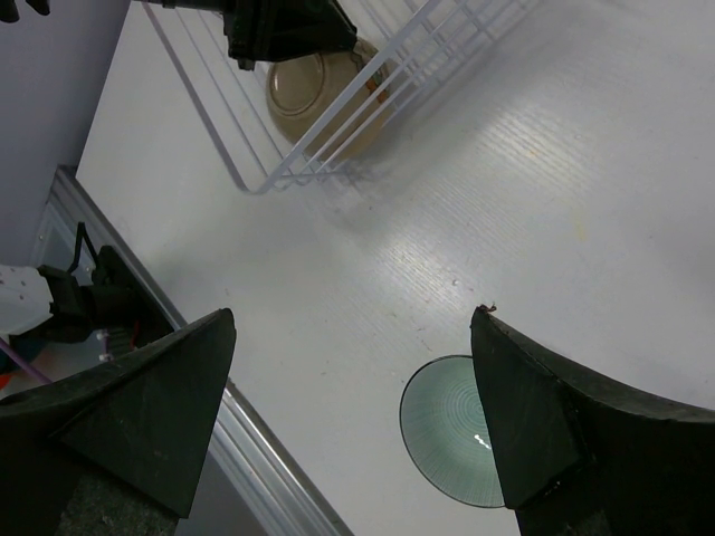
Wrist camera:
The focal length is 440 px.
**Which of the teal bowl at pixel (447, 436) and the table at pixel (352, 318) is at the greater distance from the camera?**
the table

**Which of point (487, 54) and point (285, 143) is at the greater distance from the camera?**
point (285, 143)

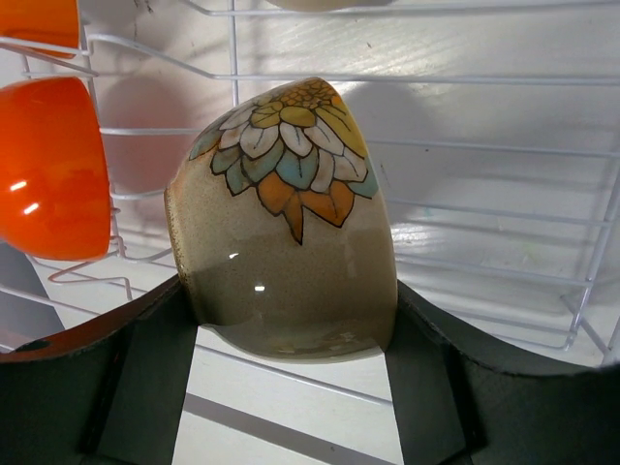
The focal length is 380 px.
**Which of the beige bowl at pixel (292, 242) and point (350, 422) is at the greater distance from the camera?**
point (350, 422)

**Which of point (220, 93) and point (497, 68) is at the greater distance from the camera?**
point (220, 93)

